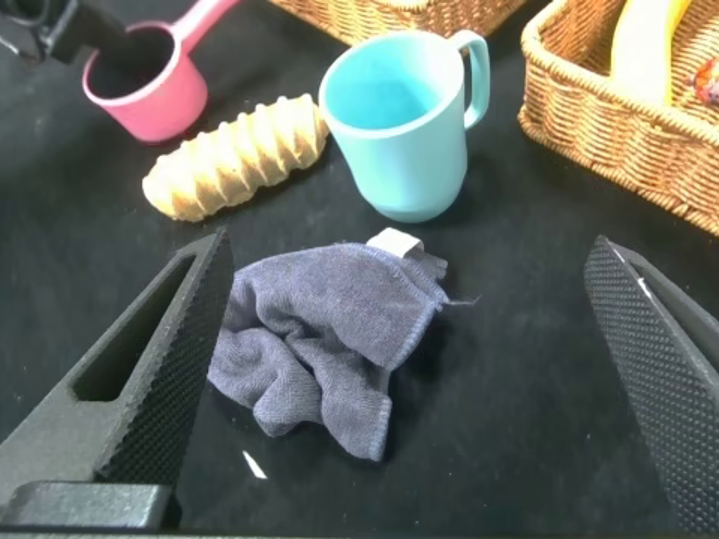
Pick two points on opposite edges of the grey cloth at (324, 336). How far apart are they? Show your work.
Physical span ≈ 13.6 cm
Edge pixels: (266, 434), (390, 228)
Span in pixels = √((390 - 266)² + (434 - 228)²) = 240 px
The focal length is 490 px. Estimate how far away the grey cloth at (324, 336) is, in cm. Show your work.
Distance from the camera = focal length × physical span / span in pixels = 490 × 13.6 / 240 = 27.8 cm
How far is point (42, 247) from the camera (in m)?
0.403
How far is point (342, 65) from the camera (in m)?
0.276
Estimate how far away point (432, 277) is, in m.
0.286
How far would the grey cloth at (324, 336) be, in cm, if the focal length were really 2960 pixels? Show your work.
Distance from the camera = focal length × physical span / span in pixels = 2960 × 13.6 / 240 = 167.7 cm
